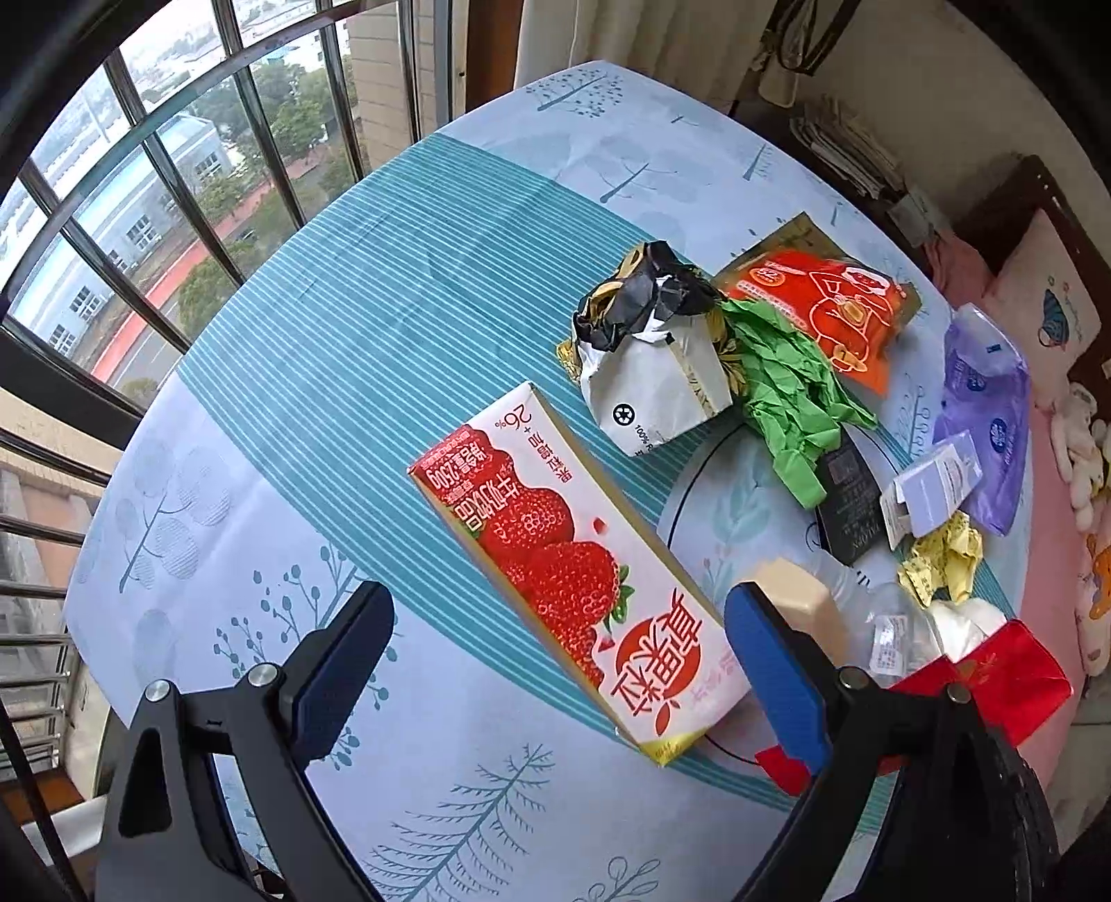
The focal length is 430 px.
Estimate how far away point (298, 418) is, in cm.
16.7
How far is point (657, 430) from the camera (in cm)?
15.4
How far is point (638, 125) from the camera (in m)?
0.249
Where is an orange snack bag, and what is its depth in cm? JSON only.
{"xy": [842, 305], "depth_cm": 18.9}
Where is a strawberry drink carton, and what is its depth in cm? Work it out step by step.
Position in the image: (553, 533)
Edges: (526, 625), (647, 525)
Span in the image = √((647 - 526)² + (625 - 525)²) = 157 px
Physical span ≈ 4.9 cm
Distance from the camera = focal length · physical span / span in the image = 430 · 4.9 / 157 = 13.4 cm
